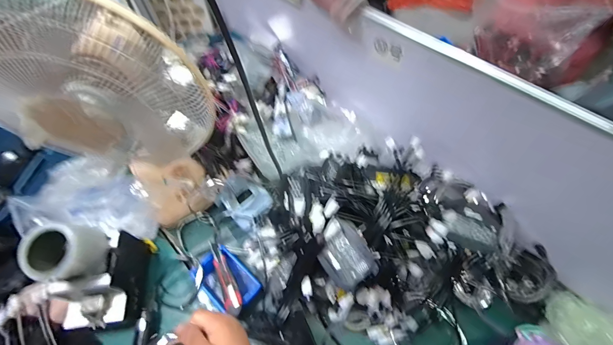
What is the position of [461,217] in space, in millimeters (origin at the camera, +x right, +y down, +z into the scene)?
(295, 86, 556)

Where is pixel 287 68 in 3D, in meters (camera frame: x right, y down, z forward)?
(-0.056, -0.302, 0.849)

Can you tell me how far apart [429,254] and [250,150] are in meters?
0.518

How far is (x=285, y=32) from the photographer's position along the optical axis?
2.772 feet

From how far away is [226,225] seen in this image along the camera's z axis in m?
0.778

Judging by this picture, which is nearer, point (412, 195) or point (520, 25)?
point (412, 195)

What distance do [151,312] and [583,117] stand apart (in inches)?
36.66

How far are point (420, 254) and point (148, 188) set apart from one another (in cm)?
70.7

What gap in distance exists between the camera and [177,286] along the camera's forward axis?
72.5 cm

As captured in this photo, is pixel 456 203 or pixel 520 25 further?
pixel 520 25

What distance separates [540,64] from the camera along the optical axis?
80.2cm

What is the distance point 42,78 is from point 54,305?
0.527m

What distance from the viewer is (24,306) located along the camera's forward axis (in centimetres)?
67.9

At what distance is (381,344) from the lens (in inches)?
23.46

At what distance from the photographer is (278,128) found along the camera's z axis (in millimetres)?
845

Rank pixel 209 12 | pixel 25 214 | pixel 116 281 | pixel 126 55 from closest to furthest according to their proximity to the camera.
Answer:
pixel 126 55, pixel 25 214, pixel 116 281, pixel 209 12

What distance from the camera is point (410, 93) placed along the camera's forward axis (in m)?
0.779

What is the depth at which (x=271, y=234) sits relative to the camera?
652 mm

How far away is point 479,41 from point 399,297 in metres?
0.786

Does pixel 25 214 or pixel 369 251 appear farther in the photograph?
pixel 25 214

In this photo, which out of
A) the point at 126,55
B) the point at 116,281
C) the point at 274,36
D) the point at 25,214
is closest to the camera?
the point at 126,55

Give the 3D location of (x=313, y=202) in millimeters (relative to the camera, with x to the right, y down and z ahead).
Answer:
(14, 59, 560)

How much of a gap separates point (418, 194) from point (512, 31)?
2.316 ft
